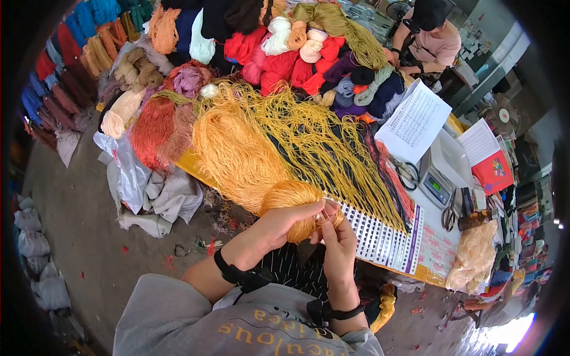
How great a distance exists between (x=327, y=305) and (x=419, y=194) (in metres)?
0.528

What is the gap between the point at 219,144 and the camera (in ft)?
1.461

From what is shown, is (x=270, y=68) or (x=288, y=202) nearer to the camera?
(x=288, y=202)

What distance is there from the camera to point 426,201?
0.554 m

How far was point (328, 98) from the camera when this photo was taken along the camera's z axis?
1.612 feet

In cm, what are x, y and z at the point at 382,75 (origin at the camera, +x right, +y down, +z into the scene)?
(27.1, -30.1, 40.7)

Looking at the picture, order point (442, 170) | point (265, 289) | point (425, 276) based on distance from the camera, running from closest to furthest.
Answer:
point (265, 289)
point (425, 276)
point (442, 170)

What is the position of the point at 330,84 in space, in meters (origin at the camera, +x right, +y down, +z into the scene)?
(0.124, -0.275, 0.465)

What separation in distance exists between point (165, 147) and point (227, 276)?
1.333 feet

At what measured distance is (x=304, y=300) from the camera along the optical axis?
1.275 ft

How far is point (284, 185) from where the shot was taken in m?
0.298

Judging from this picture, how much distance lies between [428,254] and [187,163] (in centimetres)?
86.3

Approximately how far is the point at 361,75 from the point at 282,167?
0.336 meters

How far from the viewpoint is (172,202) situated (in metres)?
0.741

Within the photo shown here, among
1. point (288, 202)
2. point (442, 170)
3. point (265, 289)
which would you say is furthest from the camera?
point (442, 170)

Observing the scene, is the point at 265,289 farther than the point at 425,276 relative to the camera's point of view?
No

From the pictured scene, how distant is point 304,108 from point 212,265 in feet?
1.514

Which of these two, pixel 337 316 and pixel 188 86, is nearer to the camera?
pixel 337 316

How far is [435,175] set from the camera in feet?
1.809

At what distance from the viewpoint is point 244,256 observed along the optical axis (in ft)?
0.907

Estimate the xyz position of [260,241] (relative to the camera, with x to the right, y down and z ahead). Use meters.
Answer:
(-0.042, 0.094, 0.270)

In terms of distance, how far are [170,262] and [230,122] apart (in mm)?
916

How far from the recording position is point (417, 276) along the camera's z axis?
45.4 centimetres
